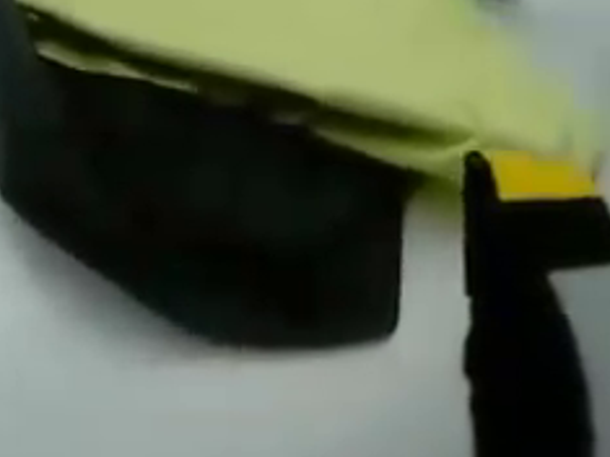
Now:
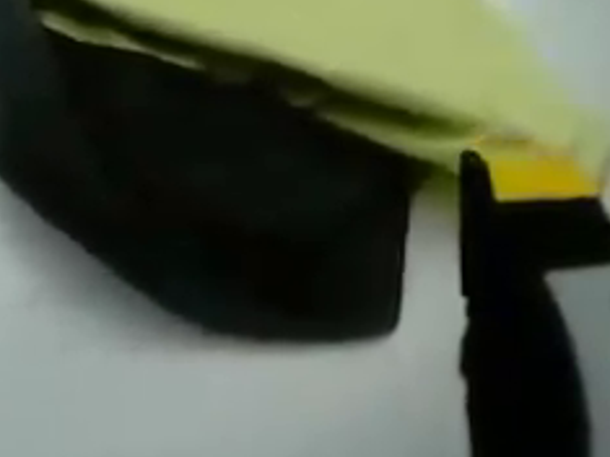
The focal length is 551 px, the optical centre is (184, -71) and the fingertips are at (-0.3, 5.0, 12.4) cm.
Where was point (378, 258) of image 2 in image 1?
[374, 267]
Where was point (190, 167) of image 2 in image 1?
[188, 187]
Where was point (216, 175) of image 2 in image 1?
[213, 194]
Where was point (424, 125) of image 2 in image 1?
[415, 137]
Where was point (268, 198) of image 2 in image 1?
[264, 214]
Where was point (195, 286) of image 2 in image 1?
[198, 300]
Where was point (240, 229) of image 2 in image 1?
[237, 245]
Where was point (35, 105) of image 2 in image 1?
[39, 134]
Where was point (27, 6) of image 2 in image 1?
[25, 38]
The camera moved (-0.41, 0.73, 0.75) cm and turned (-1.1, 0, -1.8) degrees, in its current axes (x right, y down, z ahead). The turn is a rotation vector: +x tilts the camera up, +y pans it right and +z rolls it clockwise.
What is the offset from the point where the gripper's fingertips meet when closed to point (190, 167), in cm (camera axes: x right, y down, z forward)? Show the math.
Match in image 1: (188, 187)
Lens distortion: too large to triangulate
Depth ≈ 18.1 cm
Right of the camera ≈ 0.2 cm
Down from the camera ≈ 8.4 cm
Offset = (right, down, depth) - fingertips = (0.2, 8.4, 18.1) - (-0.3, 5.0, 12.4) = (0.5, 3.4, 5.7) cm
Between the fingers? no
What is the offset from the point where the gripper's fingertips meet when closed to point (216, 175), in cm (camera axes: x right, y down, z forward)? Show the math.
Match in image 1: (213, 194)
Lens distortion: too large to triangulate
Depth ≈ 17.9 cm
Right of the camera ≈ 1.1 cm
Down from the camera ≈ 8.6 cm
Offset = (right, down, depth) - fingertips = (1.1, 8.6, 17.9) - (-0.3, 5.0, 12.4) = (1.4, 3.6, 5.5) cm
Between the fingers? no
